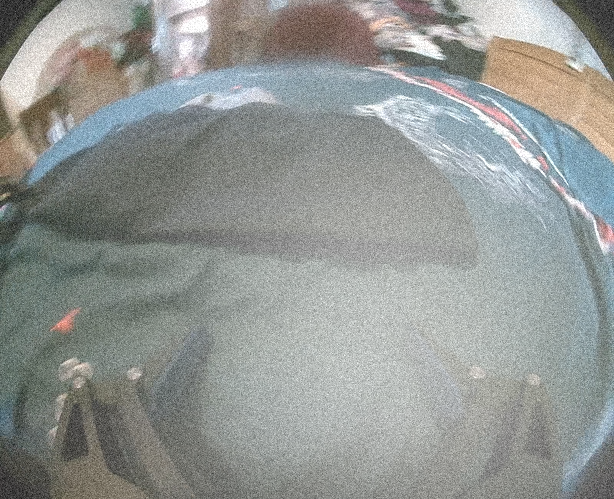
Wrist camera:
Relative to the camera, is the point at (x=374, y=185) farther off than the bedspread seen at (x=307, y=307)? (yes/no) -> yes
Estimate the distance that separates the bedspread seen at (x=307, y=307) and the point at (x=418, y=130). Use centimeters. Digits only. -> 32.2
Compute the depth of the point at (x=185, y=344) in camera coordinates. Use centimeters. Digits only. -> 8.4
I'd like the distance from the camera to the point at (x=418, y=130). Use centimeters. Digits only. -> 28.5
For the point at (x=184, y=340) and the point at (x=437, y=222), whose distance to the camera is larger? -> point at (x=437, y=222)
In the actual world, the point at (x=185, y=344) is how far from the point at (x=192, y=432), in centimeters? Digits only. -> 3.9
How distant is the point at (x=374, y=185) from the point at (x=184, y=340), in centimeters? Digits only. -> 15.3
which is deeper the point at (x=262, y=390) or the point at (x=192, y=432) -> point at (x=262, y=390)
